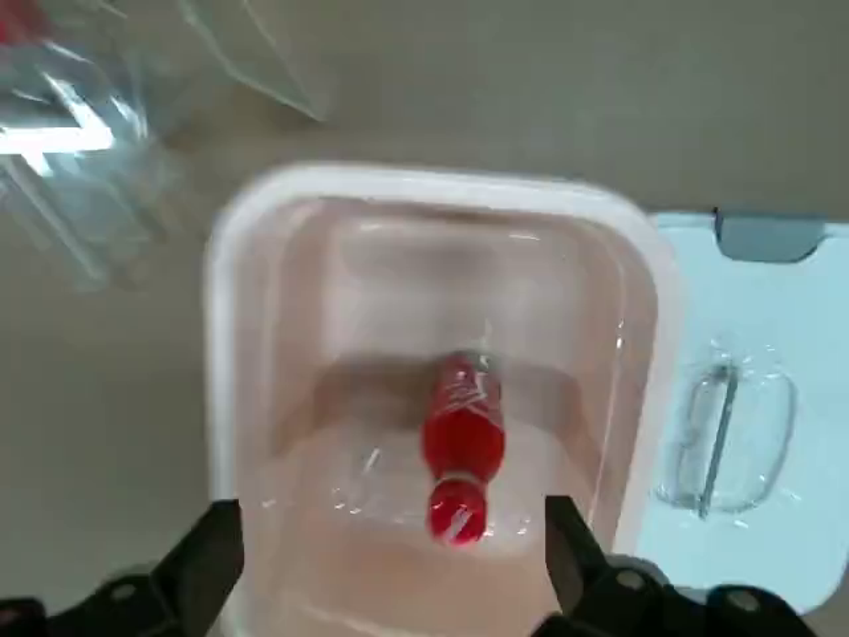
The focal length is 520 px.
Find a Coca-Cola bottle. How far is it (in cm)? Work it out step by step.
Position in the image: (466, 431)
Edges: (421, 449), (504, 449)
Apparent span = 504 - 421 = 83 px
Actual span ≈ 4.8 cm
Depth = focal length × actual span / apparent span = 520 × 4.8 / 83 = 30.1 cm
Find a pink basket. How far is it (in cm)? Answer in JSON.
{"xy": [438, 182], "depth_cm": 24.0}
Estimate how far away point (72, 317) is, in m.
0.442
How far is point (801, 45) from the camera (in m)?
0.330
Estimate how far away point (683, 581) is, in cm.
42.8
